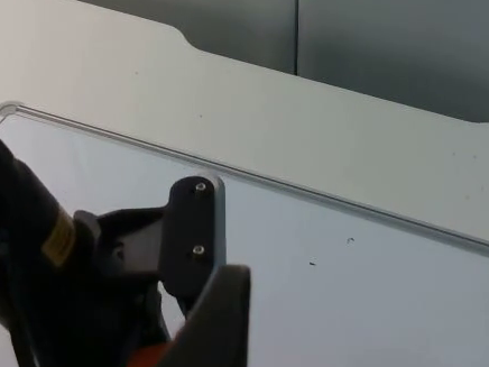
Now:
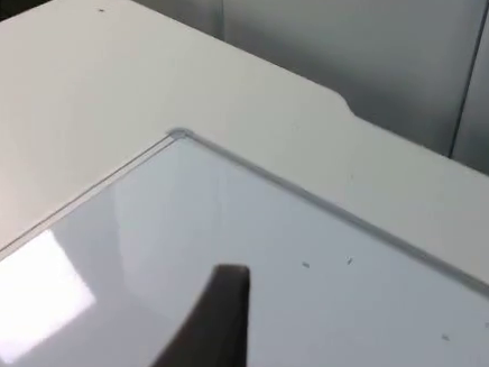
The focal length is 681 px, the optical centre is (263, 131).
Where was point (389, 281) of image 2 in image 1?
[253, 218]
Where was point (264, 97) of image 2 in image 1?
[96, 48]
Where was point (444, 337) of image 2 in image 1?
[312, 260]
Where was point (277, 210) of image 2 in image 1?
[131, 171]
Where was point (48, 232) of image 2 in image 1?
out of view
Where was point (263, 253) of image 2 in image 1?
hidden
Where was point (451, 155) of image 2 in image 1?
[297, 68]
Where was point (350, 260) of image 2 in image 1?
hidden
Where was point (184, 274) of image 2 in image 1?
hidden
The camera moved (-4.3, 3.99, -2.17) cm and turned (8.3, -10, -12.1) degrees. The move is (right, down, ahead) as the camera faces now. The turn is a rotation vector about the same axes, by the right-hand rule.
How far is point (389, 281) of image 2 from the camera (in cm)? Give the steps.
In image 1: (253, 218)
Lens distortion: small
With the camera's turn undone = (253, 218) rotated by (-8.3, 10, 12.1) degrees = (344, 330)
Disparity in y = 330 − 281 = 49 px
Pixels from centre = 330 − 131 = 199 px
Depth = (focal length × move down − pixels from centre × move ahead) ÷ disparity = (681 × 3.99 − 199 × (-2.17)) ÷ 49 = (2717.19 − (-431.83)) ÷ 49 = 3149.02 ÷ 49 = 64.3 cm
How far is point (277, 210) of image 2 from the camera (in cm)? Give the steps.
In image 1: (131, 171)
Lens distortion: small
With the camera's turn undone = (131, 171) rotated by (-8.3, 10, 12.1) degrees = (234, 253)
Disparity in x = 234 − 277 = -43 px
Pixels from centre = 234 − 263 = -29 px
Depth = (focal length × move right − pixels from centre × move ahead) ÷ disparity = (681 × (-4.3) − (-29) × (-2.17)) ÷ (-43) = (-2928.3 − 62.93) ÷ (-43) = -2991.23 ÷ (-43) = 69.6 cm
